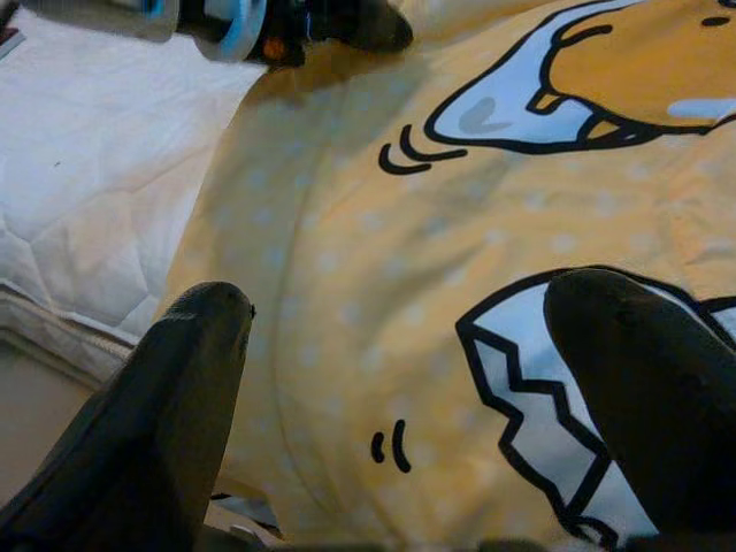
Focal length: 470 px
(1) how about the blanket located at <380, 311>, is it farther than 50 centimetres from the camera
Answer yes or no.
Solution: no
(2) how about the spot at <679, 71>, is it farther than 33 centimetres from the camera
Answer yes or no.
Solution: no
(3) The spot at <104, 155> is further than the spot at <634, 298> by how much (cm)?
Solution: approximately 36.3 centimetres
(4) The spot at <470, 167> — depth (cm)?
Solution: approximately 23.4 centimetres
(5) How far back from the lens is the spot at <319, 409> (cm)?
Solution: approximately 22.0 centimetres
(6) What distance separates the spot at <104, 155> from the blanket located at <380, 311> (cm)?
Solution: approximately 36.6 centimetres
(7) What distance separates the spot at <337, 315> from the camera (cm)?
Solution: approximately 22.2 centimetres
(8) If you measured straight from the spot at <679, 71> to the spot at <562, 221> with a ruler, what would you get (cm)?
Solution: approximately 11.1 centimetres
